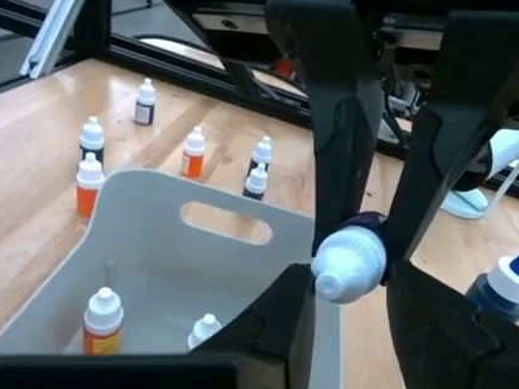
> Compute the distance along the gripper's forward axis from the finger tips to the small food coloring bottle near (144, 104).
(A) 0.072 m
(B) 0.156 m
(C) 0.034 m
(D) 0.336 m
D
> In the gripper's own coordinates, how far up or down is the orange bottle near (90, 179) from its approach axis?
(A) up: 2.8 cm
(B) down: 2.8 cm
B
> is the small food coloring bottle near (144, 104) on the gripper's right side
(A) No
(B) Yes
A
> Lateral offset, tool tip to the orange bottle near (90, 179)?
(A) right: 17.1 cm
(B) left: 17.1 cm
B
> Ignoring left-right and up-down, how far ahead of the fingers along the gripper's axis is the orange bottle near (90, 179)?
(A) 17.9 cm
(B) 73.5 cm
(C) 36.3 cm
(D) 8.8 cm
A
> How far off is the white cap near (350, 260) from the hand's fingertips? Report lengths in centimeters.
1.6 cm
